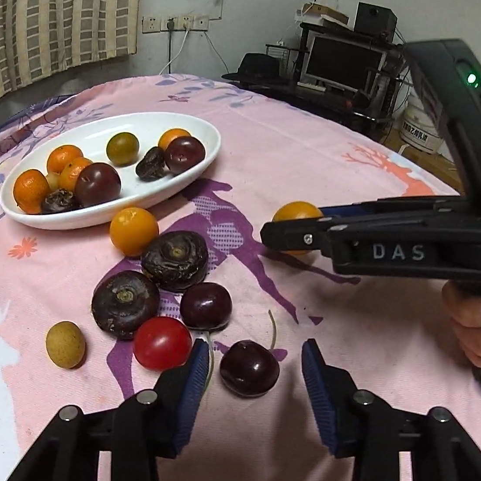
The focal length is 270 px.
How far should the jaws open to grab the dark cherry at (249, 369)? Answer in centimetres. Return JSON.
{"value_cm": 2.9}
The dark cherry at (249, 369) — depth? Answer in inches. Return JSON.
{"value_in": 4.8}
